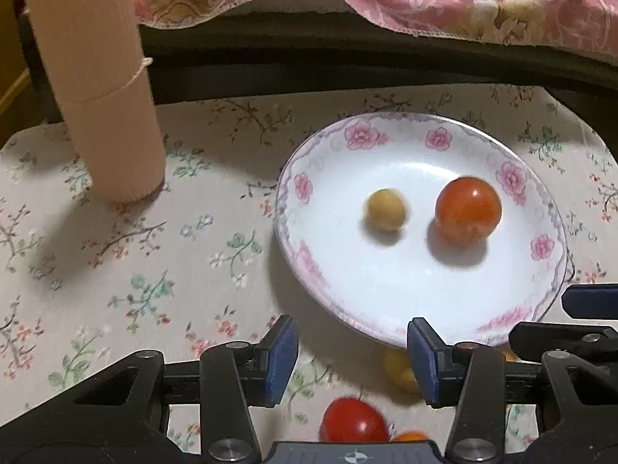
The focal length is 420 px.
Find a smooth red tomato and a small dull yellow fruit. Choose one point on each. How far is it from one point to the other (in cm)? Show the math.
Smooth red tomato: pixel (468, 209), depth ≈ 24.2 cm
Small dull yellow fruit: pixel (385, 209), depth ≈ 25.8 cm
Gap in the image plane ≈ 4.8 cm
Depth gap = 25.8 - 24.2 = 1.6 cm
Total distance = √(gap in the image plane² + depth gap²) = √(4.8² + 1.6²) = 5.1 cm
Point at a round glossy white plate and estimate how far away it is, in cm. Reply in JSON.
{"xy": [468, 312], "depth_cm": 23.3}
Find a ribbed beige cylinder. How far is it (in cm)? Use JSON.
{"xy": [95, 62], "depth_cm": 17.2}
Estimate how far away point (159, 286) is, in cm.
22.9
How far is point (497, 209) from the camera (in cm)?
24.4
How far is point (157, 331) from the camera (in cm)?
21.2
